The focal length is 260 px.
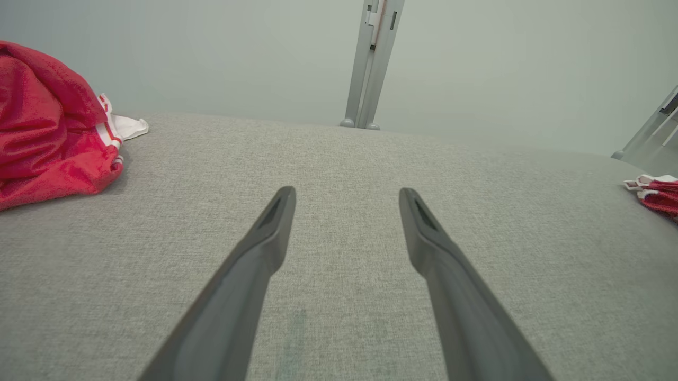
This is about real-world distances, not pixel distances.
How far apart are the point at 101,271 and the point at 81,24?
0.645 meters

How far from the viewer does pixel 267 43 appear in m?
0.574

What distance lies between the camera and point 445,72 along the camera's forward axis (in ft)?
2.115

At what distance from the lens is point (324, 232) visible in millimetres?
208

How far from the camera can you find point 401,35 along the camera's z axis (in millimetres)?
583

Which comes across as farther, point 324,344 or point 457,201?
point 457,201

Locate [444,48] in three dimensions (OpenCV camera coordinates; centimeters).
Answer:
(25.1, -31.6, 60.9)

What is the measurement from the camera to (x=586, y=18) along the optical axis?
59.2cm

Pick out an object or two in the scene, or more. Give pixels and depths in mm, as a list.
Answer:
- grey post [371, 63]: 624 mm

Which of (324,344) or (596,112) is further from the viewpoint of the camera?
(596,112)

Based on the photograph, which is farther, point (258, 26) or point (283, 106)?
point (283, 106)

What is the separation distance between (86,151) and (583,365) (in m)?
0.435

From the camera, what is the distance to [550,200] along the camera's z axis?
11.64 inches

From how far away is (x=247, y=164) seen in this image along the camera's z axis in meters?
0.264

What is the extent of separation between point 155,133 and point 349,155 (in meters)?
0.226

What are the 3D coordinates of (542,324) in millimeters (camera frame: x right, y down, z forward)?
(142, 100, 174)

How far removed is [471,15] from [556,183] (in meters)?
0.445

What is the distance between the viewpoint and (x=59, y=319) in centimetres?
13.4
